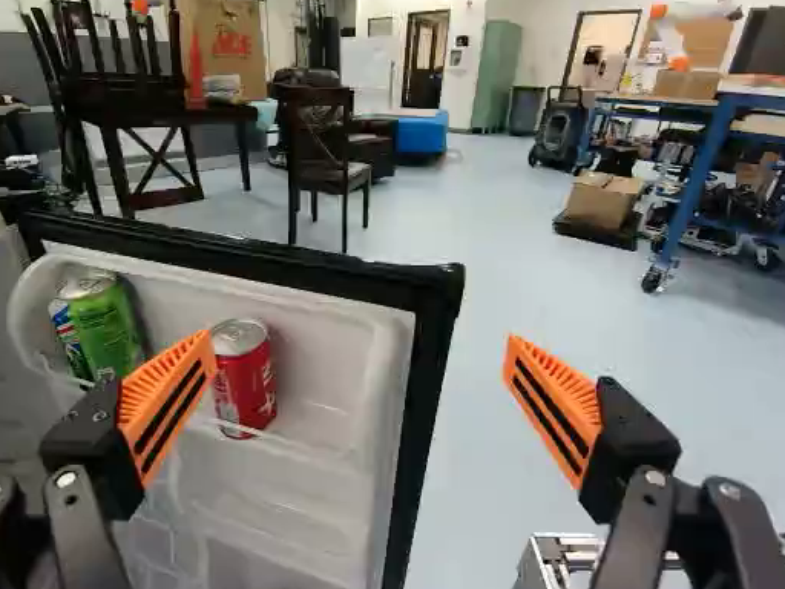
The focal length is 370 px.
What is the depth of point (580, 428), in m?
0.12
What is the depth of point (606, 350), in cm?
149.6
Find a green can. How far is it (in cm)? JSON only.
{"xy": [101, 313], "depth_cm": 35.2}
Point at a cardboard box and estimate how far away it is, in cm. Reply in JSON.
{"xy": [603, 198], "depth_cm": 262.8}
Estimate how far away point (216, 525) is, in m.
0.45
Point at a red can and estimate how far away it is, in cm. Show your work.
Location: (246, 398)
Edges: (240, 319), (246, 424)
Size in the image = √((246 - 240)² + (424 - 319)²) = 105 px
Actual size ≈ 9.6 cm
Depth = focal length · actual size / size in the image = 370 · 9.6 / 105 = 33.8 cm
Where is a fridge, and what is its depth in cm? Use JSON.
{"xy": [293, 519], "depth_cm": 41.7}
